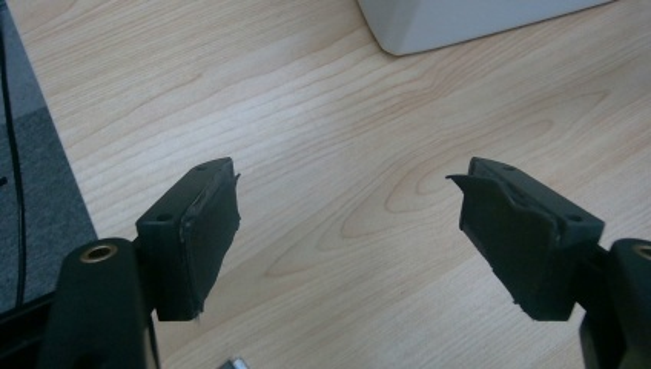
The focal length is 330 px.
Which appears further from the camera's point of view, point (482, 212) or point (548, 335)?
point (548, 335)

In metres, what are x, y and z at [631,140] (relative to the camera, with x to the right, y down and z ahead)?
(0.203, -0.029, 0.219)

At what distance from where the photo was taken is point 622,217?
204mm

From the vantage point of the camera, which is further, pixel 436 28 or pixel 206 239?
pixel 436 28

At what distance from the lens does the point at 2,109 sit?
2.873 ft

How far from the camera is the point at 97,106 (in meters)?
0.202

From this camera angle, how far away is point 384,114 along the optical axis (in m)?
0.213

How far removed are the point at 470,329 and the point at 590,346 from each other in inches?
4.96

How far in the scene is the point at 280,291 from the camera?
0.181m

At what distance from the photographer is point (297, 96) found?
21.3 centimetres

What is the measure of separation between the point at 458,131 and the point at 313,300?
5.39 inches

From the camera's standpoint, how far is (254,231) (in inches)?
7.42

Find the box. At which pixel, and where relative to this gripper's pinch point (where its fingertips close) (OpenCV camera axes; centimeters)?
(461, 23), offset (7.4, -10.7, 9.2)

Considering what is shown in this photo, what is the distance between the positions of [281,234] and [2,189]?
39.19 inches

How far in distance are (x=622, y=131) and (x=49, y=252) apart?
3.431 feet

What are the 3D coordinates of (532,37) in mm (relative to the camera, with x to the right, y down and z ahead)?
(147, -105, 236)

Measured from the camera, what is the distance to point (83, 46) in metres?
0.213

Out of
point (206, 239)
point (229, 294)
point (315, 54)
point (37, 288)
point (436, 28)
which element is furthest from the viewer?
point (37, 288)
